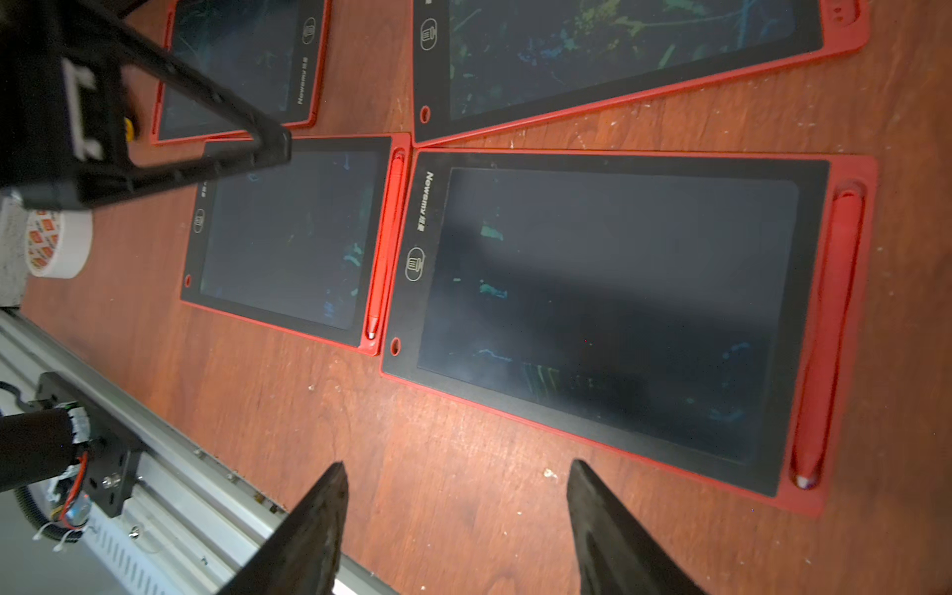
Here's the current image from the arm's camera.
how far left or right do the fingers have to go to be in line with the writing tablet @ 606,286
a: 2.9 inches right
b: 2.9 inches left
a: 2.9 inches right
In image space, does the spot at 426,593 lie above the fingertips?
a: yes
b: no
b: no
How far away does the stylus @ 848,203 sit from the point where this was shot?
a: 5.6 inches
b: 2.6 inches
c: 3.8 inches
a: 5.6 inches
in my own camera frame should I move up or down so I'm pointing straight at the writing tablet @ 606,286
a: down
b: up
b: up
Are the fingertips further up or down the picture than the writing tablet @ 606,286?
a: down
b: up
a: down
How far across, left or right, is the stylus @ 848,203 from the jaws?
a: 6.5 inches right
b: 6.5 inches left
a: 6.5 inches right
